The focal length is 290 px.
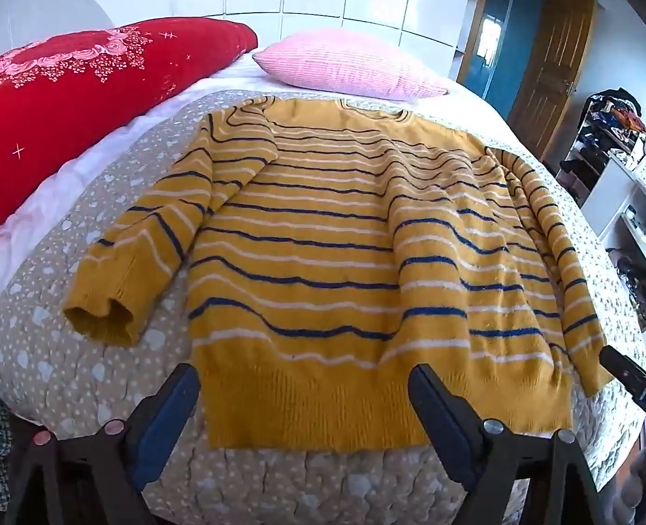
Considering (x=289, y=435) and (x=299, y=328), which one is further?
(x=299, y=328)

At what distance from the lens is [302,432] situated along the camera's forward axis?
0.475 feet

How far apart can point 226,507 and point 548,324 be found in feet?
1.036

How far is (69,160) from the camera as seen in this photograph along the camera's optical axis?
31.7cm

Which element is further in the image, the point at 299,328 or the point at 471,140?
the point at 471,140

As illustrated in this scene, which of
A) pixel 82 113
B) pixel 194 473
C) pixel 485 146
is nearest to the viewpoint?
pixel 194 473

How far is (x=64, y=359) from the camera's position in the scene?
138 millimetres

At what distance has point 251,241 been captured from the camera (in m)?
0.238

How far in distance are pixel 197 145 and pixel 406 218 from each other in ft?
0.775

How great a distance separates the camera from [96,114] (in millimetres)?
321

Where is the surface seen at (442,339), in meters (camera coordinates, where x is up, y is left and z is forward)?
(-0.053, -0.086, 0.186)

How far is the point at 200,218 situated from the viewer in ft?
0.750

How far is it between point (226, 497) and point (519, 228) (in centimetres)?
41.9

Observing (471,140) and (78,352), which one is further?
(471,140)

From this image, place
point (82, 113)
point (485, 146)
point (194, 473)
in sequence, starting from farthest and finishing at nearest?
point (485, 146) > point (82, 113) > point (194, 473)

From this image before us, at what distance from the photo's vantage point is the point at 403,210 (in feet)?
0.895

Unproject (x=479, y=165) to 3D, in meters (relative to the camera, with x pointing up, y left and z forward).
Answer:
(0.168, -0.267, 0.419)

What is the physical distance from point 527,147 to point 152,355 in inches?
127.14

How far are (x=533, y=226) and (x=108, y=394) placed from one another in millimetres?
498

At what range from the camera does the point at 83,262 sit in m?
0.160

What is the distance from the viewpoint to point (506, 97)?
2.429 m

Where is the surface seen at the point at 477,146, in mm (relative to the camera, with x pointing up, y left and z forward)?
(235, -307, 480)

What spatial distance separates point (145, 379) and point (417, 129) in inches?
21.55
